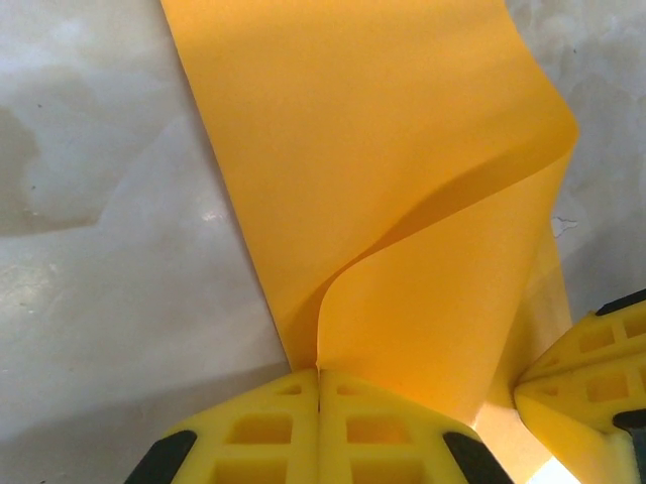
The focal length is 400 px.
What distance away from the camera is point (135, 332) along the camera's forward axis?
8.0cm

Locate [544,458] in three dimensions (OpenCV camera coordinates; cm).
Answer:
(7.9, 7.4, 13.5)

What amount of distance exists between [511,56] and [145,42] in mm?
102

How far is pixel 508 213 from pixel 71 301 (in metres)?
0.110

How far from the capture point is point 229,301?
87mm

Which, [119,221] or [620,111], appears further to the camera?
[620,111]

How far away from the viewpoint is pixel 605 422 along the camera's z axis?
93mm

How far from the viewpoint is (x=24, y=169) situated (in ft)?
0.232

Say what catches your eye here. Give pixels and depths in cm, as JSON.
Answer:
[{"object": "sheet", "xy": [384, 182], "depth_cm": 9.9}]

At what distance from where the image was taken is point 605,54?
5.50 inches

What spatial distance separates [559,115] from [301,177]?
0.090m

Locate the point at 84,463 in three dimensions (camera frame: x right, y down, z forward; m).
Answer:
(-0.045, 0.043, 0.077)

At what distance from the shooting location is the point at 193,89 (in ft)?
0.268

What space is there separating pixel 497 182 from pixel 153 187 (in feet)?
0.301

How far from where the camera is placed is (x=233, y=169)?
86mm

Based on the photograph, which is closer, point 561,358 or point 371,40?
point 371,40

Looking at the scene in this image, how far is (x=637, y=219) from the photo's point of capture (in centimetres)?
15.3
